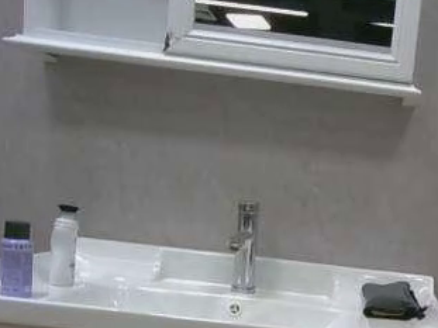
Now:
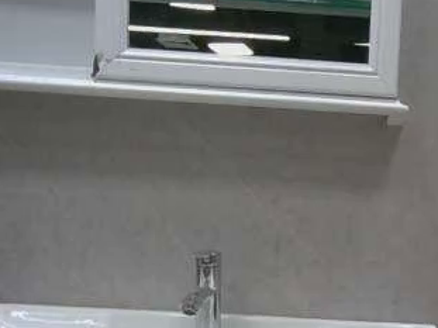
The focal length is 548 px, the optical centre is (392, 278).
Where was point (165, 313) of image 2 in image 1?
[207, 252]
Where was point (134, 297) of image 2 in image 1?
[182, 238]
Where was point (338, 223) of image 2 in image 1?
[356, 185]
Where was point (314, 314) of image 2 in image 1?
[332, 261]
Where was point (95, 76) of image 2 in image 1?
[165, 51]
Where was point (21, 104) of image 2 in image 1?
[98, 70]
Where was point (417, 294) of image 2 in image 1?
[419, 250]
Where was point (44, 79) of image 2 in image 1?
[124, 51]
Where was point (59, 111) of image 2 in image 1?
[129, 78]
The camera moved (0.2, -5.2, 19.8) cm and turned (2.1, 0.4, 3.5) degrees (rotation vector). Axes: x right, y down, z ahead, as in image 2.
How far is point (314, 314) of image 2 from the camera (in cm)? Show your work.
Same point in image 1: (332, 261)
Lens distortion: small
With the camera's turn undone = (332, 261) rotated by (-2.1, -0.4, -3.5) degrees = (328, 285)
Parallax in y = 285 − 314 = -29 px
Pixels from centre = 285 − 278 = 7 px
Depth = (focal length × move down − pixels from centre × move ahead) / parallax = (548 × (-5.2) − 7 × 19.8) / (-29) = (-2849.6 − 138.6) / (-29) = -2988.2 / (-29) = 103.0 cm
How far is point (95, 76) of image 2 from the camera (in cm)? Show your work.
Same point in image 1: (165, 51)
Lens distortion: small
With the camera's turn undone = (165, 51) rotated by (-2.1, -0.4, -3.5) degrees = (151, 88)
Parallax in x = 151 − 95 = 56 px
Pixels from centre = 151 − 392 = -241 px
Depth = (focal length × move right − pixels from centre × move ahead) / parallax = (548 × 0.2 − (-241) × 19.8) / 56 = (109.6 − (-4771.8)) / 56 = 4881.4 / 56 = 87.2 cm
